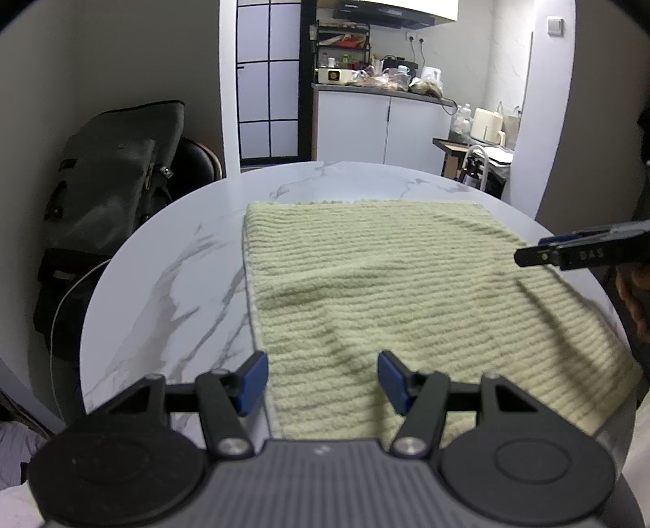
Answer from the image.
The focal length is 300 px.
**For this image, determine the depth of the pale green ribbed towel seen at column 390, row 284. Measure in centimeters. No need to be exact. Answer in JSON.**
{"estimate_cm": 24}

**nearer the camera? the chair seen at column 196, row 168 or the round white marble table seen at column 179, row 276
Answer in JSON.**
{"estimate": "round white marble table"}

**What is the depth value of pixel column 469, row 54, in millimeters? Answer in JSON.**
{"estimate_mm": 1797}

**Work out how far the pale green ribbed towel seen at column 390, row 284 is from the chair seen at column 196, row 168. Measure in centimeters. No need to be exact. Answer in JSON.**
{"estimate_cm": 62}

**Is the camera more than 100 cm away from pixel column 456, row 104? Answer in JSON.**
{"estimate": true}

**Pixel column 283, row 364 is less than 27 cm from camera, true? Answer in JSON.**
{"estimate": true}

